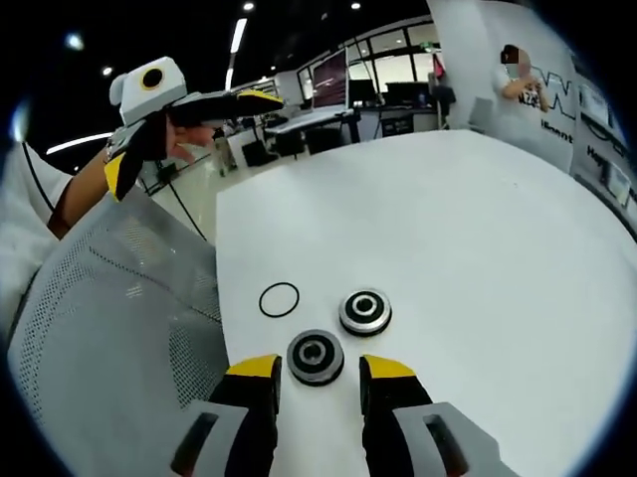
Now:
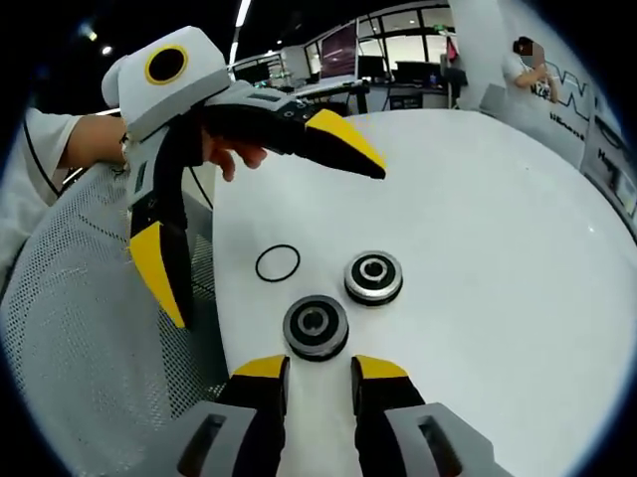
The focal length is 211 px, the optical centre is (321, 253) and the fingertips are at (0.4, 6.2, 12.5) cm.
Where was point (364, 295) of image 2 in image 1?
[358, 328]
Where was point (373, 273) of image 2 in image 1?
[364, 309]
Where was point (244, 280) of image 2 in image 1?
[248, 314]
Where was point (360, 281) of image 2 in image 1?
[353, 316]
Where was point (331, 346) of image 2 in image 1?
[329, 372]
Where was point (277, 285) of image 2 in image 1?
[279, 320]
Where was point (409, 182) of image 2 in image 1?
[398, 209]
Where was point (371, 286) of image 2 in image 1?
[363, 320]
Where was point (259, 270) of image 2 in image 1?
[262, 306]
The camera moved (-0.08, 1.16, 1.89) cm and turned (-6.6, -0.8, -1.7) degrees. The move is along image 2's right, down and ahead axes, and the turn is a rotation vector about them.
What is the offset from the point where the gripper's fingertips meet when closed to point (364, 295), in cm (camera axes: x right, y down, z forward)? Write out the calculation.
In image 1: (358, 328)
Lens distortion: small
Without the rotation = (358, 328) rotated by (6.6, 0.8, 1.7) degrees = (358, 303)
Shift in y = 303 - 295 = 8 px, too small to triangulate
Estimated depth ≈ 13.5 cm
Right of the camera ≈ 2.9 cm
Down from the camera ≈ 2.8 cm
From the fingertips = (right, down, depth) - fingertips = (2.9, 2.8, 13.5) - (0.4, 6.2, 12.5) = (2.5, -3.4, 1.0) cm
Between the fingers? no
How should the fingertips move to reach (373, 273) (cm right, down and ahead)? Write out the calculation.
In image 1: (364, 309)
Lens distortion: too large to triangulate
Estimated depth ≈ 14.3 cm
Right of the camera ≈ 3.7 cm
Down from the camera ≈ 1.4 cm
From the fingertips = (right, down, depth) - fingertips = (3.7, 1.4, 14.3) - (0.4, 6.2, 12.5) = (3.3, -4.8, 1.8) cm
Between the fingers? no
